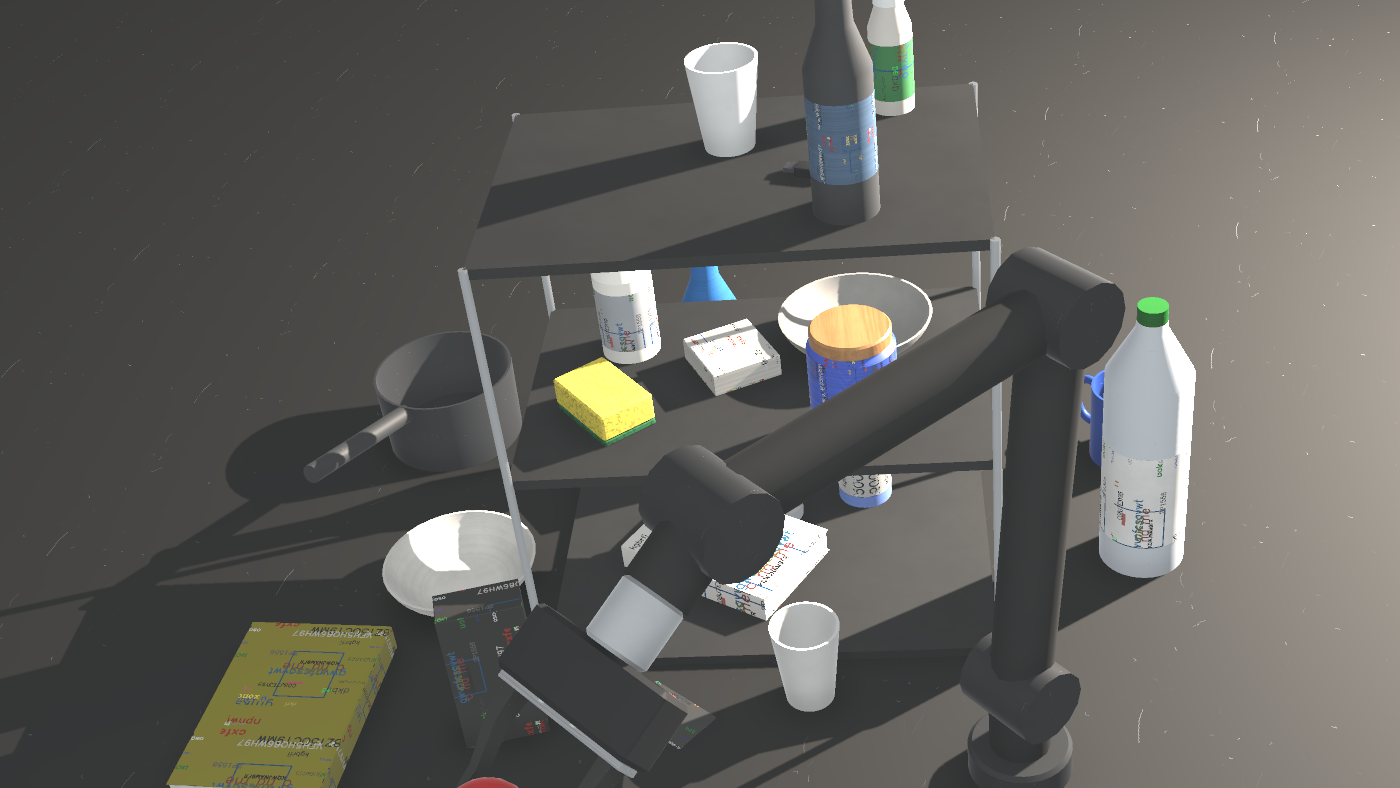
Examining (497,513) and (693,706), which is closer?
(693,706)

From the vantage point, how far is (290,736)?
1.722 metres

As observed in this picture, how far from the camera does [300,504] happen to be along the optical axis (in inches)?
82.07

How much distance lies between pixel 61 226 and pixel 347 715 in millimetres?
1349

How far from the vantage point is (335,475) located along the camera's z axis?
2.126m

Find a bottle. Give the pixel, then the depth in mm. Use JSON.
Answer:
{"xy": [627, 315], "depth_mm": 1774}

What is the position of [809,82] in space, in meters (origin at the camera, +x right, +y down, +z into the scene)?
(0.092, -0.262, 1.458)

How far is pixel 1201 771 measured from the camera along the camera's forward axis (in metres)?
1.600

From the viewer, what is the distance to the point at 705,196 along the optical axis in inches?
62.69

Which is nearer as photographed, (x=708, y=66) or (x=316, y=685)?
(x=708, y=66)

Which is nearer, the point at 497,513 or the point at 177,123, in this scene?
the point at 497,513

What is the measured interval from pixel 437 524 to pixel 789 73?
1.270 metres

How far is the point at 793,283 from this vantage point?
7.804ft

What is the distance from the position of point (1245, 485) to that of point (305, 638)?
40.96 inches

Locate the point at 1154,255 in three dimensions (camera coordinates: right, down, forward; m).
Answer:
(0.613, -0.187, 2.339)

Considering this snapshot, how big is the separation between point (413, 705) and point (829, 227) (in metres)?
0.672

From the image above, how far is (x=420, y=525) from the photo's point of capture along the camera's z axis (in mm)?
1960

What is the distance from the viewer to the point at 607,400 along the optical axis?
169.6cm
